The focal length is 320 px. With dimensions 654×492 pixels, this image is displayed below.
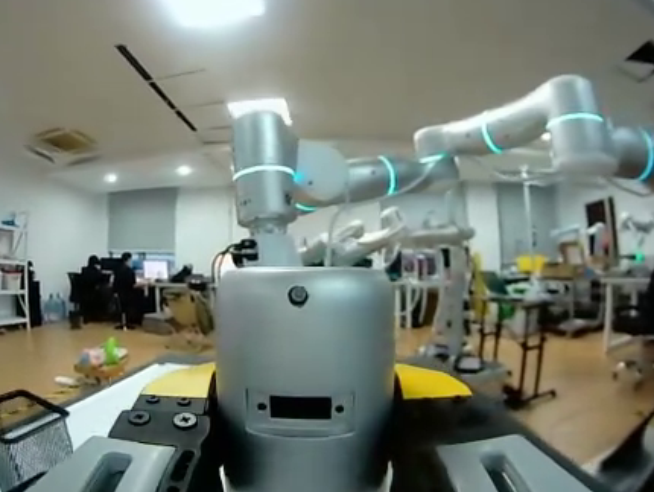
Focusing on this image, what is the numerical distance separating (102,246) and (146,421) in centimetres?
643.8

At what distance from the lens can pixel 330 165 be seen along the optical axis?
1.802ft

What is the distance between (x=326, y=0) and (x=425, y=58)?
3.392ft

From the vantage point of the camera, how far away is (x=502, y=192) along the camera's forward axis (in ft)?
13.986

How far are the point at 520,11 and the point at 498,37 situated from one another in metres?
0.352

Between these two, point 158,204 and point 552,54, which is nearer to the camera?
point 552,54

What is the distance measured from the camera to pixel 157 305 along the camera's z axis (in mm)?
4658

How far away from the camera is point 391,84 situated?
8.867 feet

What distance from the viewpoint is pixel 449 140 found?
0.704 m

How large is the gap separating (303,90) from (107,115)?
2149 mm

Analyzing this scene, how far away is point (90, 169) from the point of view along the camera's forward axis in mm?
3913

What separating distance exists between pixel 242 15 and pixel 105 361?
2.763m

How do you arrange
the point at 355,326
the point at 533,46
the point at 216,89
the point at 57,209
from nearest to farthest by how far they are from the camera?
the point at 355,326, the point at 533,46, the point at 216,89, the point at 57,209

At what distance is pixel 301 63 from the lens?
2358 mm

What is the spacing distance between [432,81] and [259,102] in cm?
171.6

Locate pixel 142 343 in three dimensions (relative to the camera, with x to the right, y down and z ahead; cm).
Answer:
(-227.9, 124.8, 341.6)

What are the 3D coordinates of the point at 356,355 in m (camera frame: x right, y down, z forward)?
(0.007, 0.027, 0.075)

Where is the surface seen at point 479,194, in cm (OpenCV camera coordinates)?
(229.1, -74.6, 439.4)

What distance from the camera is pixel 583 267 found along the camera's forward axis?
307.5 centimetres

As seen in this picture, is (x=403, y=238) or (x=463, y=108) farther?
(x=463, y=108)

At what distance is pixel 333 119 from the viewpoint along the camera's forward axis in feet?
11.248

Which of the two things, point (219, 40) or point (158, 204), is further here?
point (158, 204)

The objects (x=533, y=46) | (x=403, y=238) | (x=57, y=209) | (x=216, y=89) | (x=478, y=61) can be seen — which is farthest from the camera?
(x=57, y=209)
